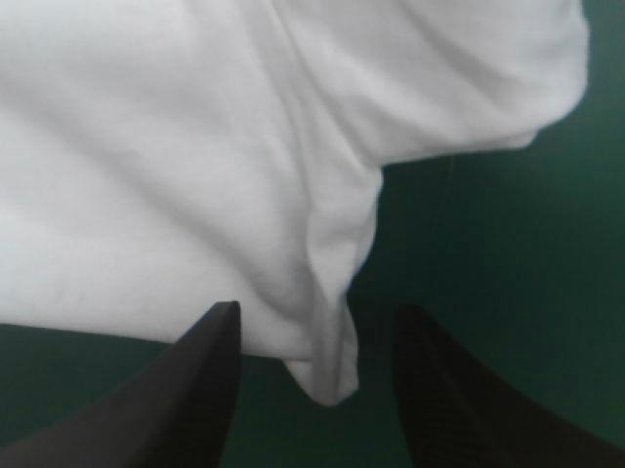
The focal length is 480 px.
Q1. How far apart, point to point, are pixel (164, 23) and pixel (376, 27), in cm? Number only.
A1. 4.6

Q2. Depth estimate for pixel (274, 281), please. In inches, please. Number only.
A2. 5.0

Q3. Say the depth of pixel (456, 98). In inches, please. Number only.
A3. 3.9

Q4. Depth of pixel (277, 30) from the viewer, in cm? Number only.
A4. 10.2

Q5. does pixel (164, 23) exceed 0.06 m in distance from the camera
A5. yes

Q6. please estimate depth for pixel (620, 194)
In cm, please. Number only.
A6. 10.6

